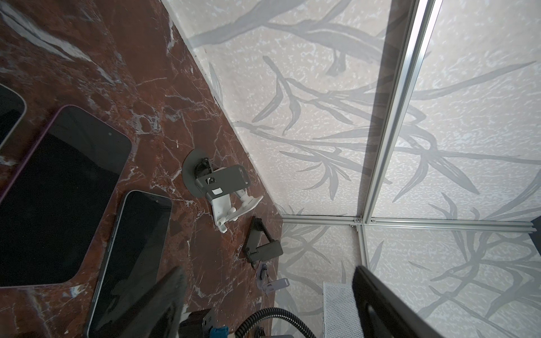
Along the gripper's pointing direction, would the black phone near [128, 273] lie beyond a 20 centimetres advance? True or false? -> False.
How much left-right adjustment before the fingers are lined up with the black phone near [128, 273]? -> 17.0 centimetres left, more or less.
